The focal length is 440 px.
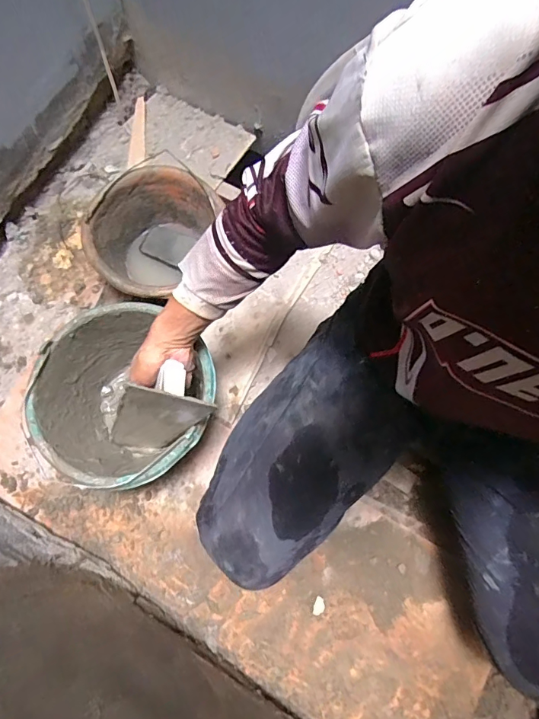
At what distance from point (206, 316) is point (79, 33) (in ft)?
2.446

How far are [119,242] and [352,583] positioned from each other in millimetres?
750

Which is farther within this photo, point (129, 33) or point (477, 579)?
point (129, 33)

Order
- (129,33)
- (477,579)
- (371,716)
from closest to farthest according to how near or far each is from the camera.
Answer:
(477,579)
(371,716)
(129,33)

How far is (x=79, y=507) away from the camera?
0.780 meters

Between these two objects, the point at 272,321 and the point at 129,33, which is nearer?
the point at 272,321

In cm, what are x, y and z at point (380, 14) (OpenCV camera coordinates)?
(23.6, -73.6, 94.2)

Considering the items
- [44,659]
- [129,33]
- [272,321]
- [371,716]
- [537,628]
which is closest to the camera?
[44,659]

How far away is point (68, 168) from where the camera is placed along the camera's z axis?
101.7 cm

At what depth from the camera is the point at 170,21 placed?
107.7 cm

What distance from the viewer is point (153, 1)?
1004 millimetres

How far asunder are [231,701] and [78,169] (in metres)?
1.068

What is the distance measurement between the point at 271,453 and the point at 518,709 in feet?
2.146

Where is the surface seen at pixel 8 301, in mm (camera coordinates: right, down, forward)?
(-549, -122, 925)

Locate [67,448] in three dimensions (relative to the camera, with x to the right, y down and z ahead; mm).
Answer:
(-303, 133, 659)

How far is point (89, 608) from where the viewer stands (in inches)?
22.20

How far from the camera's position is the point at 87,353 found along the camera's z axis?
0.728m

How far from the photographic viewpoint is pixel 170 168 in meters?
0.813

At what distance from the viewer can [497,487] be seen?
1.812 feet

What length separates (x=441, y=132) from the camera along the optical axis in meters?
0.225

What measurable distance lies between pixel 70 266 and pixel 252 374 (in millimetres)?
465

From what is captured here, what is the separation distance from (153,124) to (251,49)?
0.918 feet

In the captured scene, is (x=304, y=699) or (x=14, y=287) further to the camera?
(x=14, y=287)
